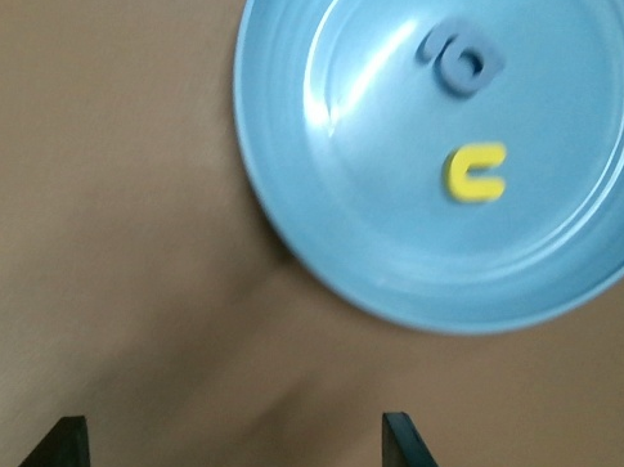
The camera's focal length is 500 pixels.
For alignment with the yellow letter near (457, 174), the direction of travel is right.
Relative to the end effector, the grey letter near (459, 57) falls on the right.
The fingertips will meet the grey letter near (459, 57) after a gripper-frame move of 3.6 inches to the right, 5.2 inches up and 2.4 inches forward.
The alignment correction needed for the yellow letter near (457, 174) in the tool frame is 3.6 inches to the right and 3.2 inches up.
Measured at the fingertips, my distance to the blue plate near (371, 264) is 3.5 inches.
